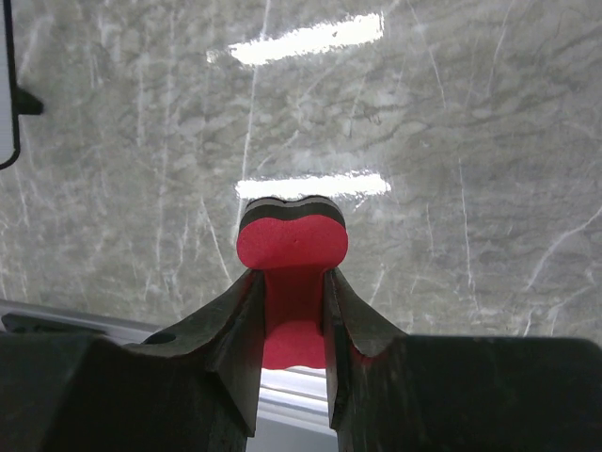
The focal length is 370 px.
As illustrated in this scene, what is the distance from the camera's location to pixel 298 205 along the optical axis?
5.03 inches

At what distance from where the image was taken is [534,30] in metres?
0.190

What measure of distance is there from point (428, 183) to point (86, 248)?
37.4 cm

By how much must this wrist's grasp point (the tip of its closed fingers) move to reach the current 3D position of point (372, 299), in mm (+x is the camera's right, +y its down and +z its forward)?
(55, 41, 141)

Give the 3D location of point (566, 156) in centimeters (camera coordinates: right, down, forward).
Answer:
(14.5, -3.8, 20.6)

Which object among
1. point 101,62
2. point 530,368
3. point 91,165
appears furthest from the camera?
point 91,165

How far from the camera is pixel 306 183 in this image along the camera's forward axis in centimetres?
27.5

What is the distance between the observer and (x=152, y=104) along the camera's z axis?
0.302 m

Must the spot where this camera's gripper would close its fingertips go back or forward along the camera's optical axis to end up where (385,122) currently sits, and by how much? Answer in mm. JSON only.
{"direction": "forward", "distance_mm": 88}

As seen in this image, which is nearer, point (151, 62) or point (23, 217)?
point (151, 62)

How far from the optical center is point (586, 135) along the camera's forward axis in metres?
0.199

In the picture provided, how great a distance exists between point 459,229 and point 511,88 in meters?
0.089

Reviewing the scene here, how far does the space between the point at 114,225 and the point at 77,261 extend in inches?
3.77

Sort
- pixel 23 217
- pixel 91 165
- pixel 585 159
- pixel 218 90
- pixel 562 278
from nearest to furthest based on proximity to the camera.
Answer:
pixel 585 159 → pixel 562 278 → pixel 218 90 → pixel 91 165 → pixel 23 217

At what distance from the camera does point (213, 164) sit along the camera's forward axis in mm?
301

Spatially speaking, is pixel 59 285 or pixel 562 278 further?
pixel 59 285

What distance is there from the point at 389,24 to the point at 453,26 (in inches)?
1.41

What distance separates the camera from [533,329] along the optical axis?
0.818 ft

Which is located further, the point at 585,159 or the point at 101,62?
the point at 101,62

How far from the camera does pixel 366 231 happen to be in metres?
0.271

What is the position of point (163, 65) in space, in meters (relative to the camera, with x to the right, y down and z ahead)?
(-0.113, -0.123, 0.285)

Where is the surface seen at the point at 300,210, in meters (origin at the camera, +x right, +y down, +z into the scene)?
(-0.003, -0.005, 0.125)

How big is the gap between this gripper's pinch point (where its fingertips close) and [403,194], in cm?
12.8

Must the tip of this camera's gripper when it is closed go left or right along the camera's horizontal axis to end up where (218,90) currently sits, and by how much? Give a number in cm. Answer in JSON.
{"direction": "left", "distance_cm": 6.1}

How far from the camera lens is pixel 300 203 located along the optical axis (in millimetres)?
129

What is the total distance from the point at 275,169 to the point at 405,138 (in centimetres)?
9.9

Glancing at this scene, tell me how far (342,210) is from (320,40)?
0.374 feet
